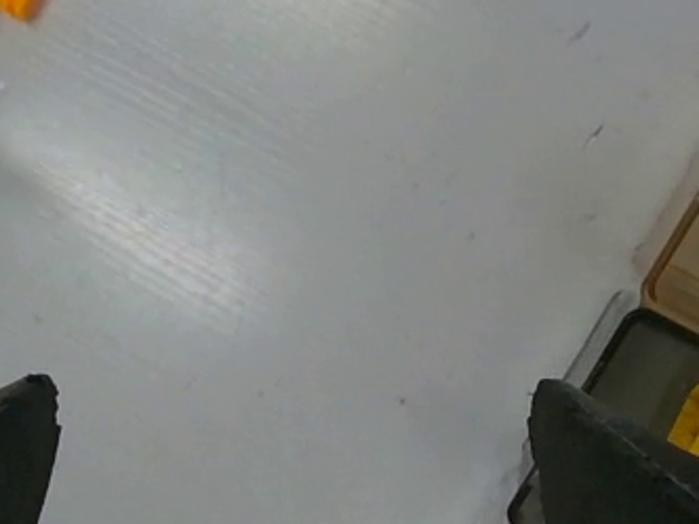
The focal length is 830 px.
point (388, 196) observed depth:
31.8 centimeters
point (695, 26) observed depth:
28.9 centimeters
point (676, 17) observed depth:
28.9 centimeters
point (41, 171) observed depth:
34.9 centimeters
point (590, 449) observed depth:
11.8 centimeters
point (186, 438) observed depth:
35.0 centimeters
